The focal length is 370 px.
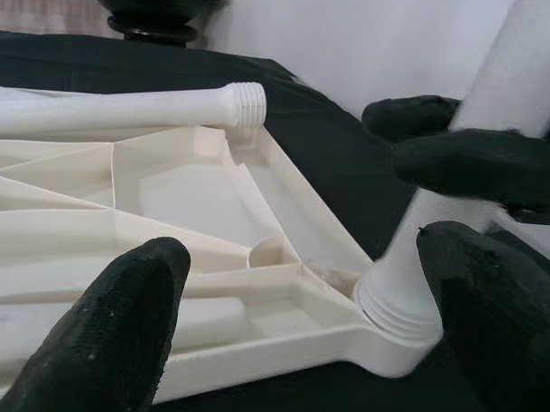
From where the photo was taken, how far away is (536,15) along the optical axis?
14.5 centimetres

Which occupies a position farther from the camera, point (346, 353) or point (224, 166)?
point (224, 166)

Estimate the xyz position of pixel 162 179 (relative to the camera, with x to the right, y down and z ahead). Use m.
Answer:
(-0.105, -0.025, 0.342)

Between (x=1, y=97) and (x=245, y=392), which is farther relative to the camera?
(x=1, y=97)

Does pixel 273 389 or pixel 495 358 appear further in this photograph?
pixel 273 389

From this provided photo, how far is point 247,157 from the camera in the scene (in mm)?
415

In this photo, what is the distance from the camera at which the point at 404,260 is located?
0.667 ft

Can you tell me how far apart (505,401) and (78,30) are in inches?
56.85

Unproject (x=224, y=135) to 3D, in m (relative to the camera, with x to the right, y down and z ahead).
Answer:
(-0.055, -0.077, 0.402)

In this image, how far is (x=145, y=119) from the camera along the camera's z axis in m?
0.362

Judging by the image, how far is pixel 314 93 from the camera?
758 mm

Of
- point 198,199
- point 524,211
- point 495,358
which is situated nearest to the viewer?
point 495,358

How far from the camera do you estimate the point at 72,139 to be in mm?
341

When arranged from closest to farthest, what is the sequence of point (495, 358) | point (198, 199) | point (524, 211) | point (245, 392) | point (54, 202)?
1. point (495, 358)
2. point (524, 211)
3. point (245, 392)
4. point (54, 202)
5. point (198, 199)

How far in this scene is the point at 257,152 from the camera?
0.425 meters

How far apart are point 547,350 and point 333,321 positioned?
180 mm

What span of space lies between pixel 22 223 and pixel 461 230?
0.254 meters

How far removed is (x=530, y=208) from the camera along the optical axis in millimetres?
147

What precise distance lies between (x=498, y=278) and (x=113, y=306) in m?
0.072

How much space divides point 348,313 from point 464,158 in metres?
0.124

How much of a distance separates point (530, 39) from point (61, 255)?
27.7cm

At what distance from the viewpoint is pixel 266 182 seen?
14.76 inches

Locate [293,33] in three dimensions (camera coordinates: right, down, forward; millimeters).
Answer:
(41, -388, 825)
